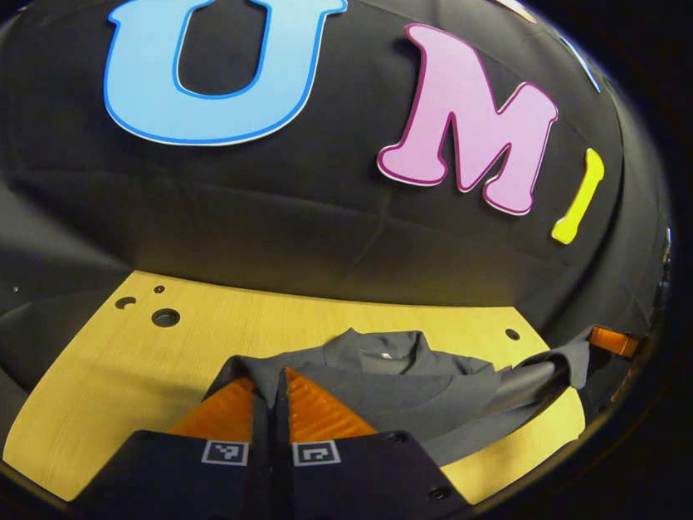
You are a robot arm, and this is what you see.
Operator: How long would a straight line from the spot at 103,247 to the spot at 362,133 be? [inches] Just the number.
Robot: 20.8
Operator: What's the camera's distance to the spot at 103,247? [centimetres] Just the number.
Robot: 35.8
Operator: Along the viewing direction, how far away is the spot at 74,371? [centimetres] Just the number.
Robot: 19.6
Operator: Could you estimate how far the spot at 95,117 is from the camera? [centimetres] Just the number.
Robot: 18.8
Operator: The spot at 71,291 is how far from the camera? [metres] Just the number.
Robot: 0.337
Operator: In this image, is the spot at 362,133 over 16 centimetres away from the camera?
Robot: Yes
